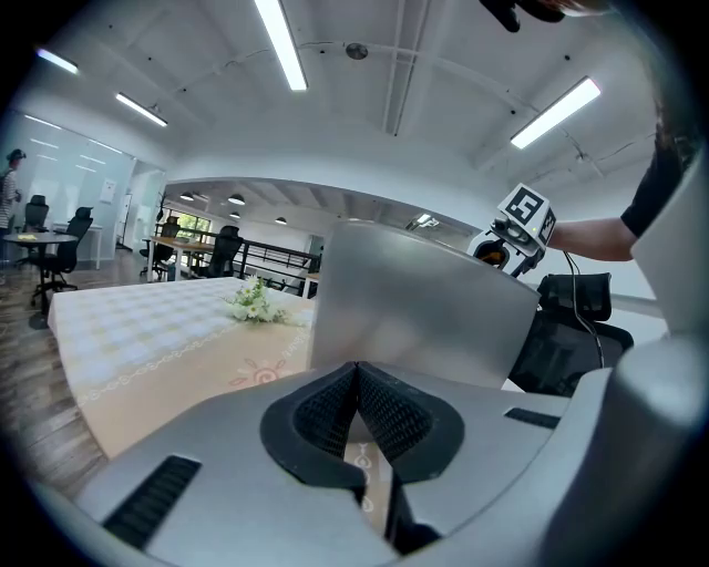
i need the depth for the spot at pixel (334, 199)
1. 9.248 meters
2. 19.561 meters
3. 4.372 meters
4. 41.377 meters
3
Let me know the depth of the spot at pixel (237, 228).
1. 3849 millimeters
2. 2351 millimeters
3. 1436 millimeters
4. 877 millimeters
2
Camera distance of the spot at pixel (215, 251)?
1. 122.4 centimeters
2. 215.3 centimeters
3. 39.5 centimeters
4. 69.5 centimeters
2
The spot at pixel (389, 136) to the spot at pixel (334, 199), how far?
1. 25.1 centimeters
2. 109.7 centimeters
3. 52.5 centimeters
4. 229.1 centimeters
4
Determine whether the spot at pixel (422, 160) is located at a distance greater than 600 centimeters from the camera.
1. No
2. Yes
1
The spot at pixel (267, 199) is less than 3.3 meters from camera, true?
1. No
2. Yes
1
